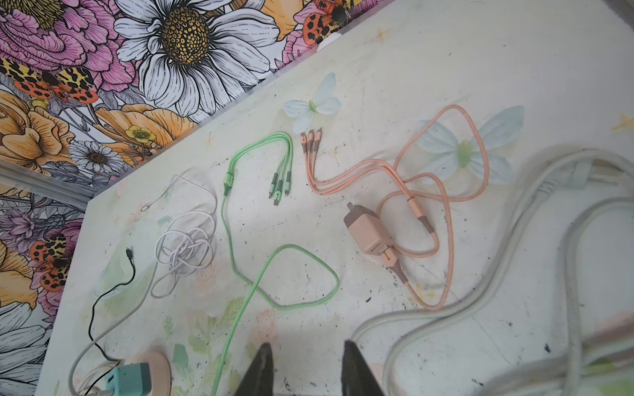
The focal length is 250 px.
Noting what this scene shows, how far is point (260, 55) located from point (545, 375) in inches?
23.04

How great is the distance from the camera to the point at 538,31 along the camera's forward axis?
30.5cm

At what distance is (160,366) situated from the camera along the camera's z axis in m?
0.367

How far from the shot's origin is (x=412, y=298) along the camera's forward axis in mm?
264

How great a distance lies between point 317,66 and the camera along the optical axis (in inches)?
18.19

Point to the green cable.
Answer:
(333, 279)

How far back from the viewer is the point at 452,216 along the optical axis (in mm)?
275

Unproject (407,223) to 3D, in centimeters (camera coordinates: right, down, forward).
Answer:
(10.3, 2.8, 29.3)

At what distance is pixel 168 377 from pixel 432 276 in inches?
15.82

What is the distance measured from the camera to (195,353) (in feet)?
1.190

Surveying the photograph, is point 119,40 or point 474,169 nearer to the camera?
point 474,169

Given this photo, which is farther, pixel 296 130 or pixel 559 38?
pixel 296 130

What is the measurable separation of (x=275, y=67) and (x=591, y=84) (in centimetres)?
47.7

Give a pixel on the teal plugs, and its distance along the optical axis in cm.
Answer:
[125, 380], 32.2 cm

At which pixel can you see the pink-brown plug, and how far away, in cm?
(370, 232), 26.4 cm

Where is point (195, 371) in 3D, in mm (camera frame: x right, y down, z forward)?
(-177, 236, 351)

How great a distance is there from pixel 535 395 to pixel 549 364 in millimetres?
28

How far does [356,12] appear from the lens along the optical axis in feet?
1.581

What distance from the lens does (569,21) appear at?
0.963 ft

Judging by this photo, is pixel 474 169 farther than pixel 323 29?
No
